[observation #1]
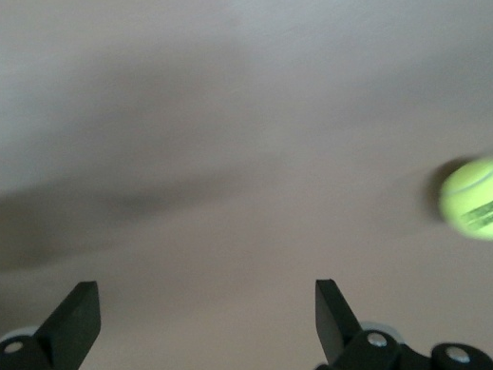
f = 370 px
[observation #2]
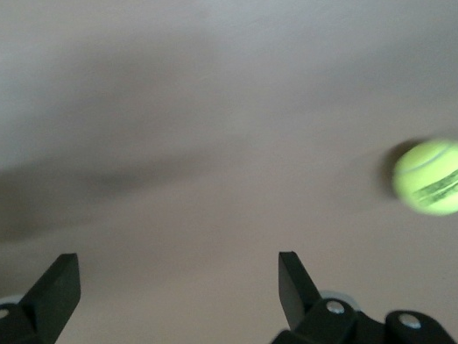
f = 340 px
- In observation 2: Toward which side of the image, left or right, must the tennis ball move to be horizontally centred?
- Left.
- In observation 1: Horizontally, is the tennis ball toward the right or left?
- Right.
